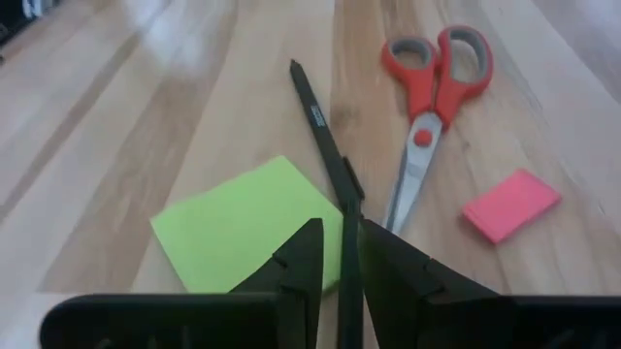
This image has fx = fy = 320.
Taking x to grow rightward, would the offset dx = x_centre - x_object for the red scissors @ (433, 97) be positive or negative?
[1] positive [2] negative
2

Imagine looking back at the camera from the far side of the scene. Would the black pen @ (325, 136) be on your right or left compared to the red scissors @ (433, 97)?
[1] left [2] right
2

